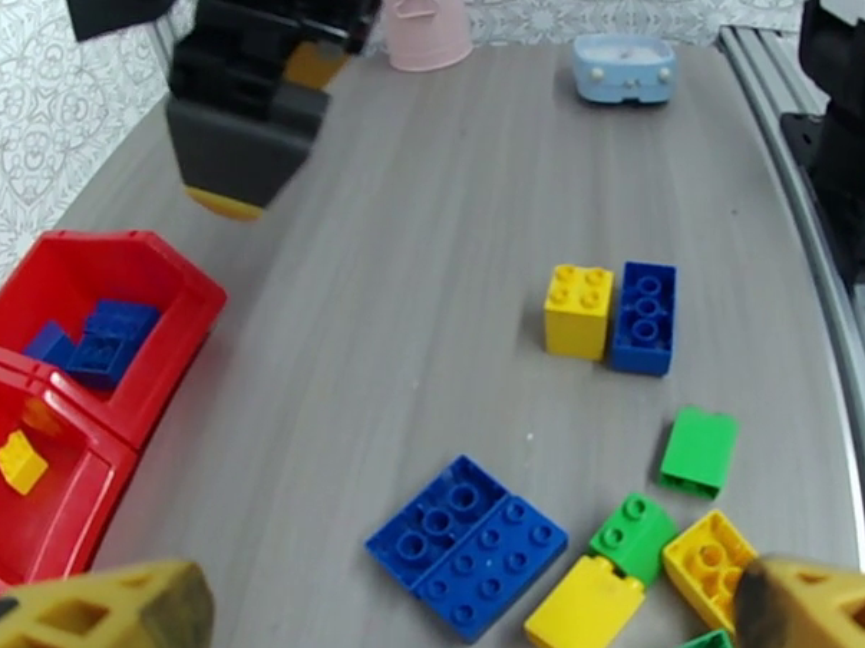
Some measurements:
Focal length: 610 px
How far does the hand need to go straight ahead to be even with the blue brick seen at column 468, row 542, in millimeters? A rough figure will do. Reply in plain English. Around 117 millimetres forward.
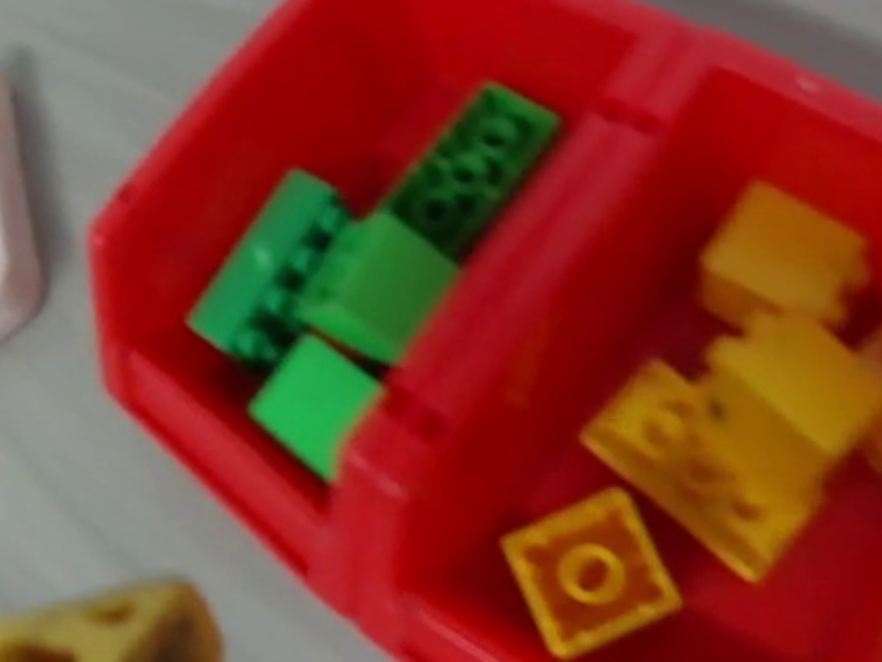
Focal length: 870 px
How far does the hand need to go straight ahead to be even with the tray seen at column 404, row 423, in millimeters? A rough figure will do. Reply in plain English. Around 84 millimetres forward.
